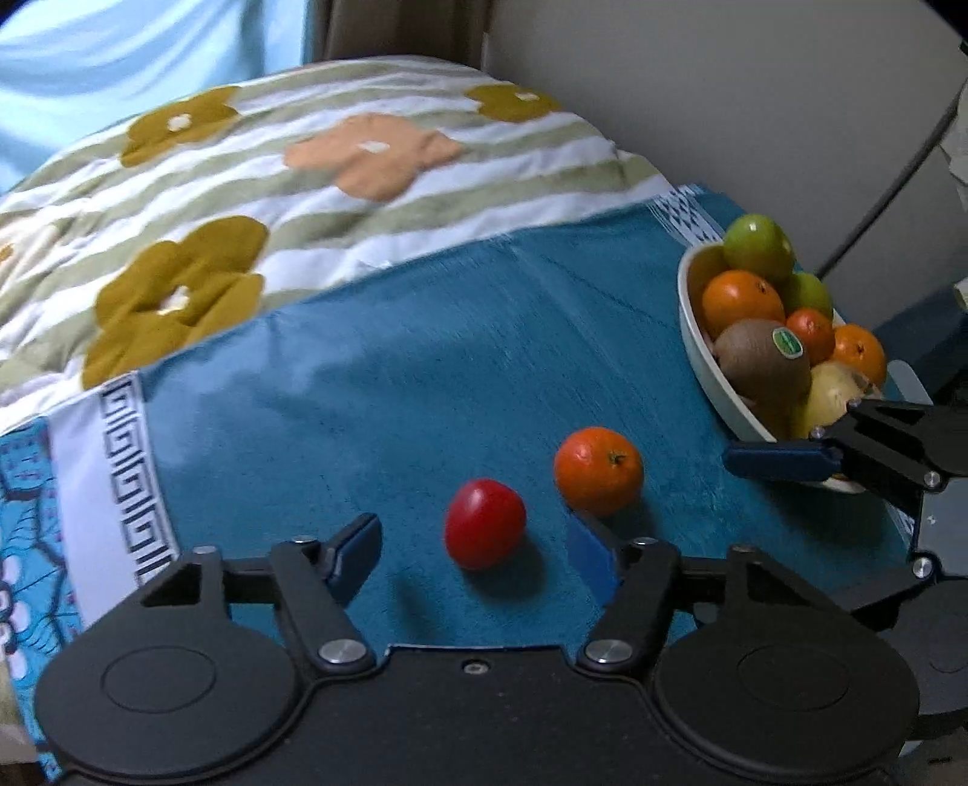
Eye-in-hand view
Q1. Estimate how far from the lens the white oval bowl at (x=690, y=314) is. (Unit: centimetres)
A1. 22.3

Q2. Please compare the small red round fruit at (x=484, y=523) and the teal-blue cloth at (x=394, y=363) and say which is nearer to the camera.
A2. small red round fruit

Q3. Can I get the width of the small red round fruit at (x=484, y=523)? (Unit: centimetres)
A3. 3.0

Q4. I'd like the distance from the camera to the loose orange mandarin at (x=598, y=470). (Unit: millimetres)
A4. 176

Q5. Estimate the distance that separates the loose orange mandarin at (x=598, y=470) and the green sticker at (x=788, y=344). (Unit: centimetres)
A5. 13.1

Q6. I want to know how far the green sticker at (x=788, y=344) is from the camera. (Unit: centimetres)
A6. 19.4

